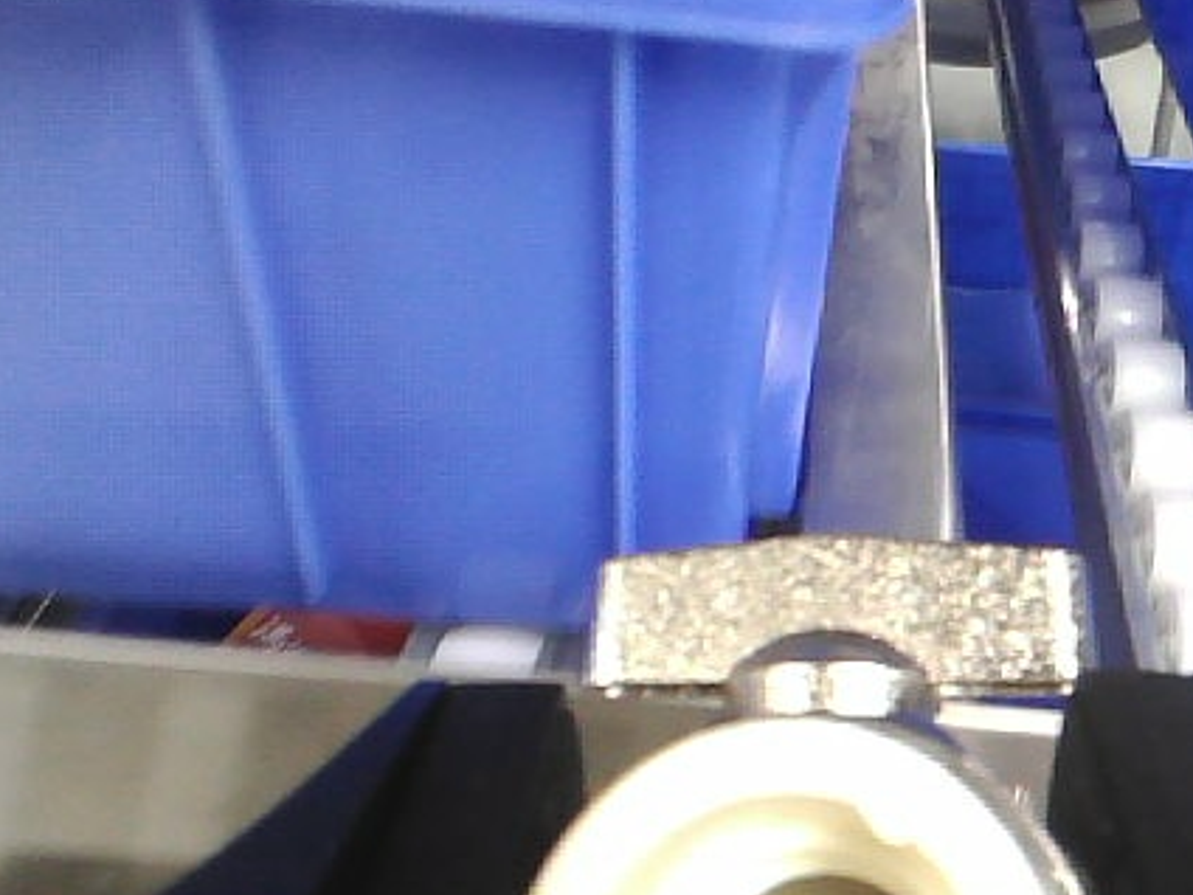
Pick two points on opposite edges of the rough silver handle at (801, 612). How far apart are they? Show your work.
Actual span ≈ 3.6 cm
Edges: (598, 606), (1079, 622)
Apparent span = sqrt((1079 - 598)^2 + (622 - 606)^2) = 481 px
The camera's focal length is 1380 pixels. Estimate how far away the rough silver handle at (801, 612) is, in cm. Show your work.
Depth = focal length * actual span / apparent span = 1380 * 3.6 / 481 = 10.3 cm
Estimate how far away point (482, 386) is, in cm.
26.0
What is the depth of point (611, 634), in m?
0.100
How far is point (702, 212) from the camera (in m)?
0.234
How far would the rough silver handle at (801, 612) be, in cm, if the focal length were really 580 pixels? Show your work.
Depth = focal length * actual span / apparent span = 580 * 3.6 / 481 = 4.3 cm
